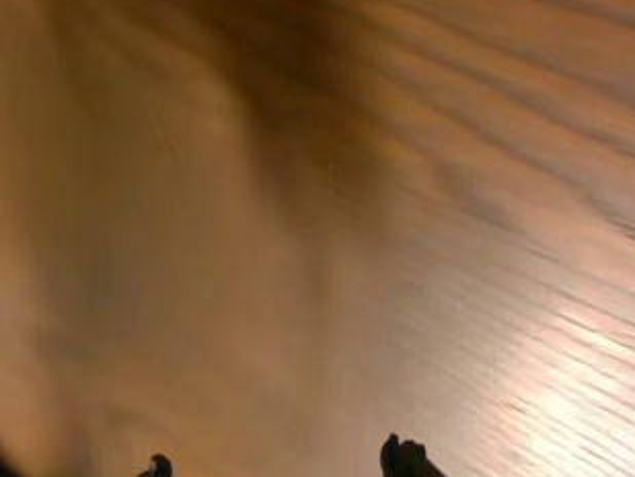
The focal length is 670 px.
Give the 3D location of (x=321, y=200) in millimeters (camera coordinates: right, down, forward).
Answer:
(1, -14, 246)

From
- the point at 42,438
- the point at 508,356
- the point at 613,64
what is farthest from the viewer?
the point at 42,438

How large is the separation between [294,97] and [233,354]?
12.2 centimetres

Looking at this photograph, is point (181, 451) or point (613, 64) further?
point (181, 451)

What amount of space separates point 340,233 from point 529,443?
0.305 feet

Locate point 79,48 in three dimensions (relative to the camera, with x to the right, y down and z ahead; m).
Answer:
(-0.121, -0.096, 0.331)

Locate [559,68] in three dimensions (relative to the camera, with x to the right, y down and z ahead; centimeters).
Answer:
(6.2, -4.4, 18.2)

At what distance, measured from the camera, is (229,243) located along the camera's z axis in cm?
28.5

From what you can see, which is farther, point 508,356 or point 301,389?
point 301,389

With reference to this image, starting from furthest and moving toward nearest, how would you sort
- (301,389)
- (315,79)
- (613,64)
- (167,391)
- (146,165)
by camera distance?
(167,391) > (146,165) > (301,389) > (315,79) > (613,64)

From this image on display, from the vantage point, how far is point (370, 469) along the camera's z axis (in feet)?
0.843

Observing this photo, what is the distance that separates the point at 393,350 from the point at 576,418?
6.4 centimetres

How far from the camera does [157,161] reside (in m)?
0.307

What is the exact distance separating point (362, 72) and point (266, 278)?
9.5cm

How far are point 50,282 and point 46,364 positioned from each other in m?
0.070

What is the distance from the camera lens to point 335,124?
0.234m

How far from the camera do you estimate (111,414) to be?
39.2cm

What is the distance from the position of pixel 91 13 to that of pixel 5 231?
7.58 inches

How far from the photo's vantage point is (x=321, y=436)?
27.2 cm

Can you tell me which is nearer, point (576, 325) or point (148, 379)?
point (576, 325)

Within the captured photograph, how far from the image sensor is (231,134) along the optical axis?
0.270 m

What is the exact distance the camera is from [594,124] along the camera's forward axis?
179 mm

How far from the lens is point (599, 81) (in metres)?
0.176
